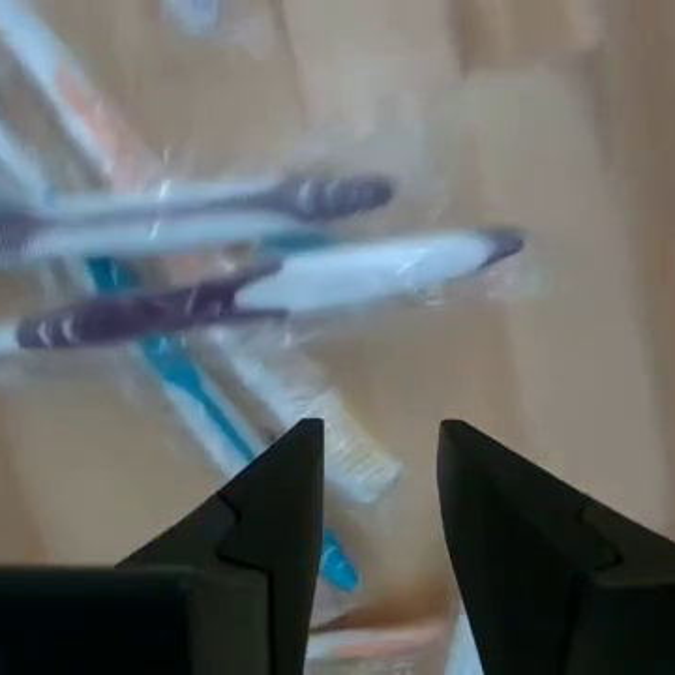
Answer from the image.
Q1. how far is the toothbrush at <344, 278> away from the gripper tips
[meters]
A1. Close to 0.051 m.

